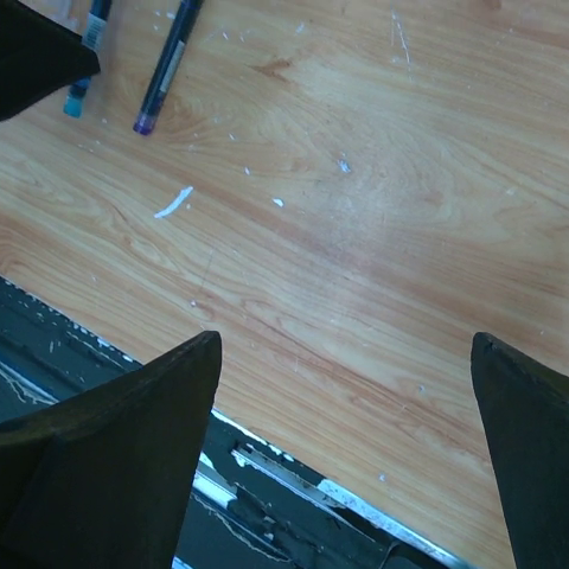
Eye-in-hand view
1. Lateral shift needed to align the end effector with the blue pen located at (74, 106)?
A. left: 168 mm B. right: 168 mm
A. left: 168 mm
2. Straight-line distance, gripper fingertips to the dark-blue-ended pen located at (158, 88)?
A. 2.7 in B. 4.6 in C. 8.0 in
C. 8.0 in
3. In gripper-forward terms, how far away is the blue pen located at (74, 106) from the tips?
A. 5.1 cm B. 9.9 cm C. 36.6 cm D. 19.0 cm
D. 19.0 cm
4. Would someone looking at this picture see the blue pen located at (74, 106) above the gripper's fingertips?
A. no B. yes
B. yes
